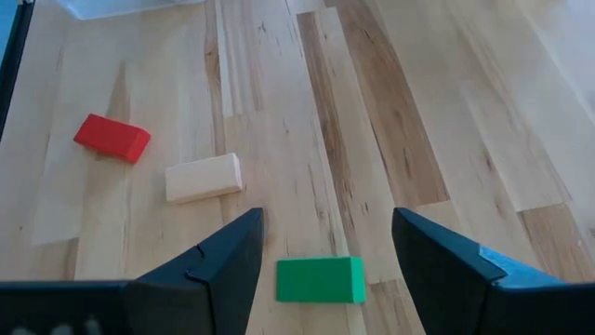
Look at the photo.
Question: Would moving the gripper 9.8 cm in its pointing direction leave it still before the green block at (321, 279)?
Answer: no

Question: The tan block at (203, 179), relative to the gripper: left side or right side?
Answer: left

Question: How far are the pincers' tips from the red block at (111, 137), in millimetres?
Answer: 252 mm

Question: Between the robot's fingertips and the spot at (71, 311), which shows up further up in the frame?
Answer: the robot's fingertips

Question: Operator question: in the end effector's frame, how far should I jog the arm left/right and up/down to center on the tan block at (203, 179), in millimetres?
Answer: 95 mm left / 41 mm down

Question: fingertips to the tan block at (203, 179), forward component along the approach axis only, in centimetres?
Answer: 13.5 cm

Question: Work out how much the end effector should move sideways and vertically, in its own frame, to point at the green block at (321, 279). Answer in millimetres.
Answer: 1 mm right / 91 mm down

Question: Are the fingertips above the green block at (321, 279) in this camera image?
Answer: yes

